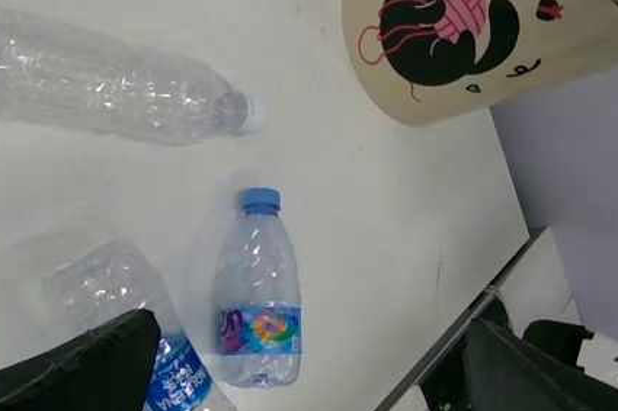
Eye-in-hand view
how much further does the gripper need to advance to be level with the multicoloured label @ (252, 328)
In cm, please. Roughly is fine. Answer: 15
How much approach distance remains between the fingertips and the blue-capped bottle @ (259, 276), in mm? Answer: 195
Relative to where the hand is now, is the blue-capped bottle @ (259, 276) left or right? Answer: left
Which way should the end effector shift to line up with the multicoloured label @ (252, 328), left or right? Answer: left
